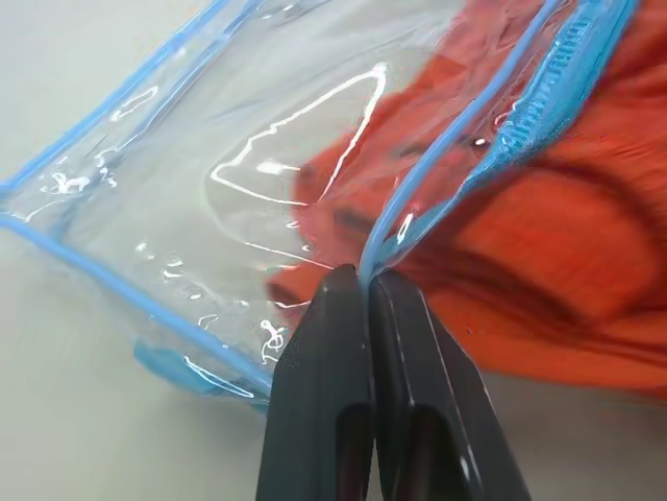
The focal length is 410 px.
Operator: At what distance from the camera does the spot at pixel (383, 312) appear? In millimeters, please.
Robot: Roughly 74 mm.
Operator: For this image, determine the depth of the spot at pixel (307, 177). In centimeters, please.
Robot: Roughly 14.7 cm.
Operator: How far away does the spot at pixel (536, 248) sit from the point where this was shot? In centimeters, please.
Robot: Roughly 9.0 cm.
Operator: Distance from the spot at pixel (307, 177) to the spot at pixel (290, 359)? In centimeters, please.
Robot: Roughly 9.3 cm.
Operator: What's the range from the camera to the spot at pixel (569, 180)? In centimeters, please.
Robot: Roughly 9.5 cm.
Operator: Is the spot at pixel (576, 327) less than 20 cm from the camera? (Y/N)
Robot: Y.
